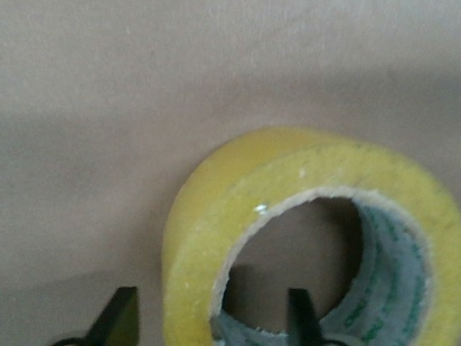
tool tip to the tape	7 centimeters
